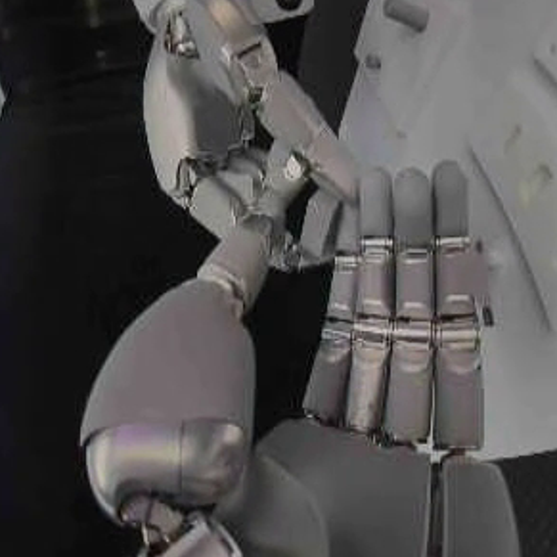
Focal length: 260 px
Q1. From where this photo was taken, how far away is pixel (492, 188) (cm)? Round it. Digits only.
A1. 13

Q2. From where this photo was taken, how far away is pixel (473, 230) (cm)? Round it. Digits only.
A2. 15

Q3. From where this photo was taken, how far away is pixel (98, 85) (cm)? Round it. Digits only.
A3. 113

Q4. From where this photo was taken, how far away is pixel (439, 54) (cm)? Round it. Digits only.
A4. 15

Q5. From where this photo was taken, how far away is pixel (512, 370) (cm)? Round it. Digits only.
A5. 12

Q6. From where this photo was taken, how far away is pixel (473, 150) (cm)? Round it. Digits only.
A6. 13

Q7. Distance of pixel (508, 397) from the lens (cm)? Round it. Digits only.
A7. 12

